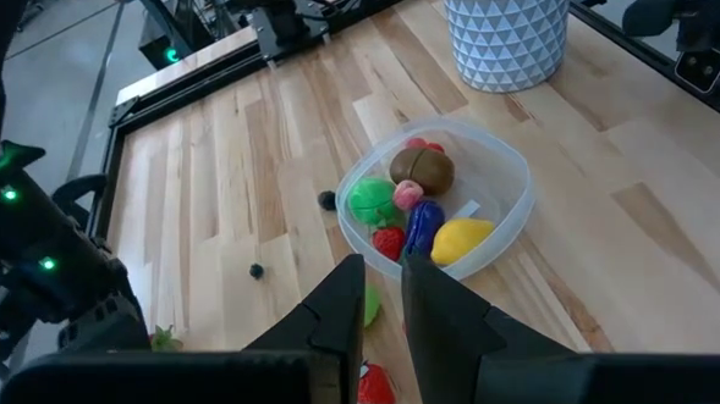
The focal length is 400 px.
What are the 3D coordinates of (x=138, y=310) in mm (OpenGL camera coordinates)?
(-182, -89, -319)

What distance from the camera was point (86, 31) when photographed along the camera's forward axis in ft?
12.861

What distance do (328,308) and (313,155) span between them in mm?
465

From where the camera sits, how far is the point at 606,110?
42.2 cm

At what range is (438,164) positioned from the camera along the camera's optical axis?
1.292 feet

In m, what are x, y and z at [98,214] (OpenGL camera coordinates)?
(-0.388, -0.018, -0.576)

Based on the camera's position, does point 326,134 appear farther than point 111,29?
No

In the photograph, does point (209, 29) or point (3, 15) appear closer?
point (3, 15)

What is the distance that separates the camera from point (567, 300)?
326 millimetres

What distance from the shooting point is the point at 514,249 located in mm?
365

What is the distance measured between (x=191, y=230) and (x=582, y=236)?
452 mm

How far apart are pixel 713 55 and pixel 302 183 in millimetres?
431

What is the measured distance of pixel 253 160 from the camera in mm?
561

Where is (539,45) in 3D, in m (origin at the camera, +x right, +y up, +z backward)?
(0.195, 0.170, -0.431)

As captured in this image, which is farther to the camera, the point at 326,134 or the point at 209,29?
the point at 209,29

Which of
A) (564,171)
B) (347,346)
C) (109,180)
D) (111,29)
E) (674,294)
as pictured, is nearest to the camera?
(347,346)

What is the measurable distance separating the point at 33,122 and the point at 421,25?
11.753 feet

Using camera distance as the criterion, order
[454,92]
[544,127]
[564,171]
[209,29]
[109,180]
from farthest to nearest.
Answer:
[209,29]
[109,180]
[454,92]
[544,127]
[564,171]

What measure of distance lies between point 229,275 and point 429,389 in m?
0.409

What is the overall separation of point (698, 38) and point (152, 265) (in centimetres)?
62.9

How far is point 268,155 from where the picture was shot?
0.557 m

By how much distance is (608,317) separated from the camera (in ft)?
1.014

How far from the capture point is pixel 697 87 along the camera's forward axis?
390 millimetres
